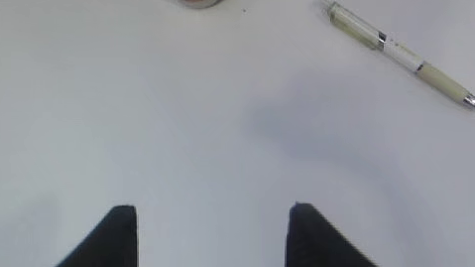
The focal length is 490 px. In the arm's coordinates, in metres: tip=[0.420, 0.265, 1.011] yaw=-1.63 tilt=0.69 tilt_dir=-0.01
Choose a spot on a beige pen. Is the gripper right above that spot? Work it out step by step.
Beige pen: at (341, 17)
Going straight down, the gripper lands at: (218, 263)
Error right in the picture: about 0.097 m
Error up in the picture: about 0.187 m
Picture right, in the arm's axes = (cos(yaw), sin(yaw)) = (cos(-1.63), sin(-1.63)) = (-0.059, -0.998)
Picture up, in the arm's axes = (-sin(yaw), cos(yaw)) = (0.998, -0.059)
Move = error right * picture right + error up * picture up = 0.097 * (-0.059, -0.998) + 0.187 * (0.998, -0.059) = (0.181, -0.108) m
New position = tip + move = (0.420, 0.265) + (0.181, -0.108) = (0.601, 0.157) m
Length of the move = sqrt(0.181^2 + (-0.108)^2) = 0.211 m
Lined up (within 0.02 m)? 0.211 >= 0.02, so no
